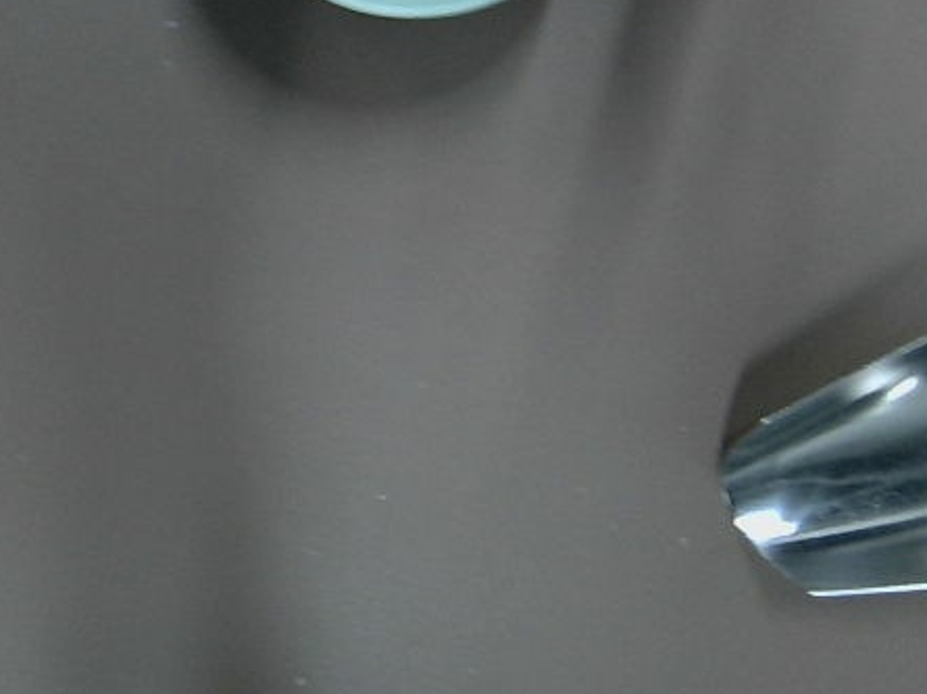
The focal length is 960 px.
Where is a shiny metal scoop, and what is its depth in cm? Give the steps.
Position in the image: (878, 486)
Opposite edges: (868, 366), (885, 590)
Apparent size = √((885 - 868)² + (590 - 366)²) = 225 px
Real size ≈ 8.4 cm
Distance = focal length × real size / apparent size = 960 × 8.4 / 225 = 35.8 cm
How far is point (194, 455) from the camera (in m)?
0.36
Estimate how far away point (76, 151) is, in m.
0.35
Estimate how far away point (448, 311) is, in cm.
35.6
